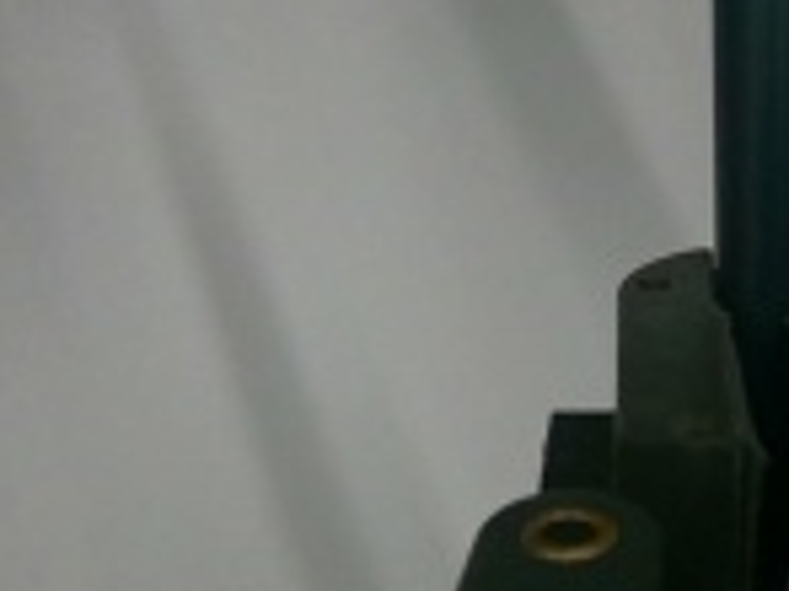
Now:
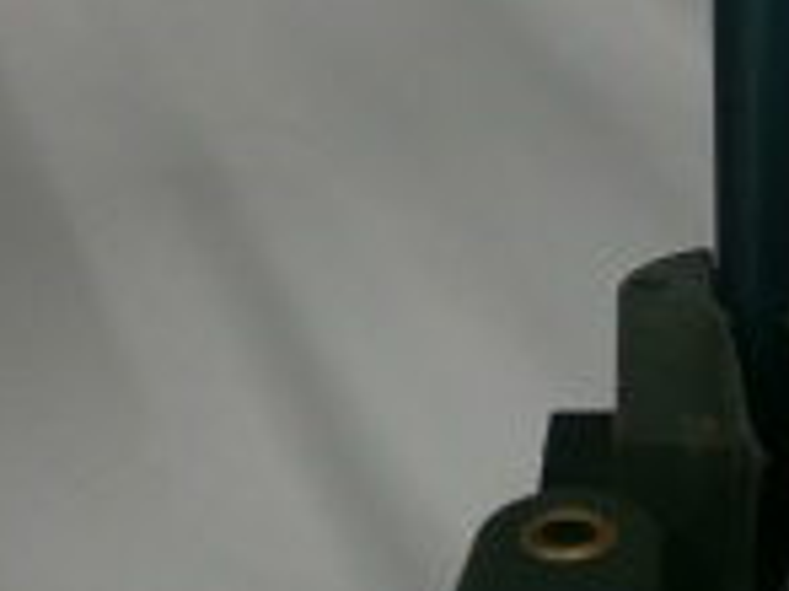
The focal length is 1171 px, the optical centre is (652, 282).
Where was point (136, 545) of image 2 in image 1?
out of view
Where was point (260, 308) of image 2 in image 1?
out of view
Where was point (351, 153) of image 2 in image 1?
out of view
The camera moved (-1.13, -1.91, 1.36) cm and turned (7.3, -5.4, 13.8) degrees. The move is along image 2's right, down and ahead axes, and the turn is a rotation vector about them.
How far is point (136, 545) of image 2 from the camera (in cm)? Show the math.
Match in image 1: out of view, so can't triangulate
Estimated depth ≈ 17.1 cm
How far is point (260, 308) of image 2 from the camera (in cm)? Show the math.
Match in image 1: out of view, so can't triangulate
Estimated depth ≈ 19.5 cm
